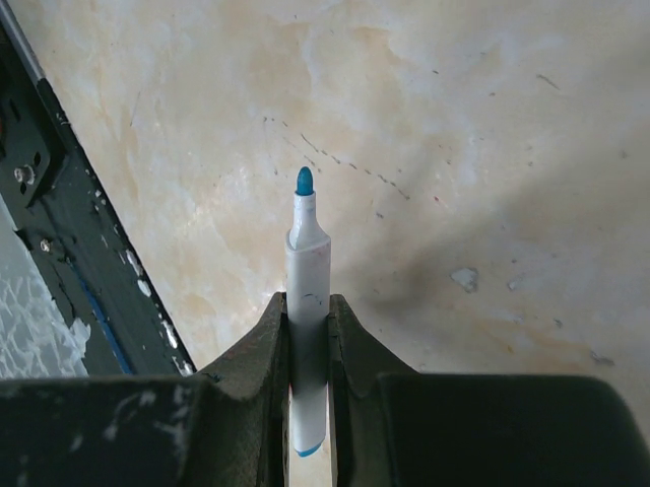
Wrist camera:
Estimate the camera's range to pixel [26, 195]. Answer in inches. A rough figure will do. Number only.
11
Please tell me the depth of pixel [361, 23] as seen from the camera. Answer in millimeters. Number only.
129
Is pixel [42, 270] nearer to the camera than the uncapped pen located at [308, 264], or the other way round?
uncapped pen located at [308, 264]
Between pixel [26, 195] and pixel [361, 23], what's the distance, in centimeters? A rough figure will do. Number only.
26
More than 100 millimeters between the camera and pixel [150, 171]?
Yes
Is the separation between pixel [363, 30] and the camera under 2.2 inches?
No
